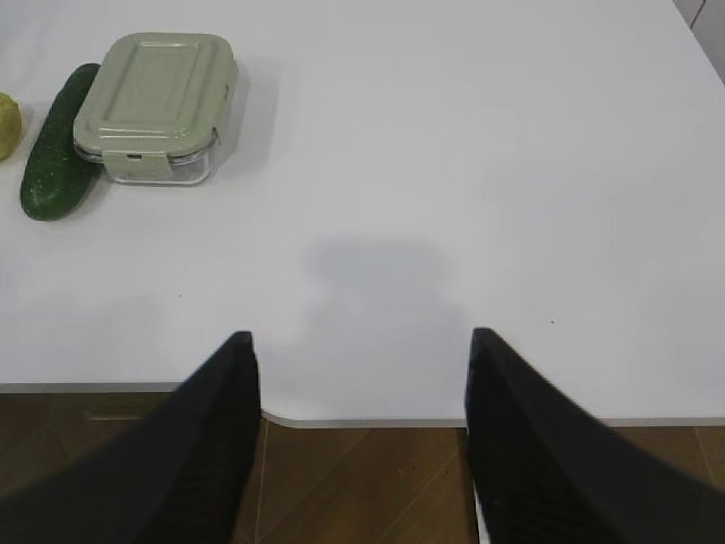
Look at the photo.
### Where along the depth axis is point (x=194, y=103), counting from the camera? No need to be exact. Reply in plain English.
In this image, the depth of point (x=194, y=103) is roughly 419 mm.

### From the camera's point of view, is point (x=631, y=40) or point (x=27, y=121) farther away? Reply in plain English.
Seen from the camera, of point (x=27, y=121) and point (x=631, y=40) the further one is point (x=631, y=40).

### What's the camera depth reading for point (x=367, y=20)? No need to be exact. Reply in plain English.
Point (x=367, y=20) appears at a camera distance of 580 mm.

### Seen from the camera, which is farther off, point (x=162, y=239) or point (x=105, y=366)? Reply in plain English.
Of point (x=162, y=239) and point (x=105, y=366), the more distant from the viewpoint is point (x=162, y=239).

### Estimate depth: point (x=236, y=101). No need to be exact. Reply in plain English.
The camera sees point (x=236, y=101) at a depth of 503 mm.

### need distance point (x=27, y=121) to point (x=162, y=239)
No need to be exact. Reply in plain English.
Point (x=27, y=121) and point (x=162, y=239) sit about 185 mm from each other.

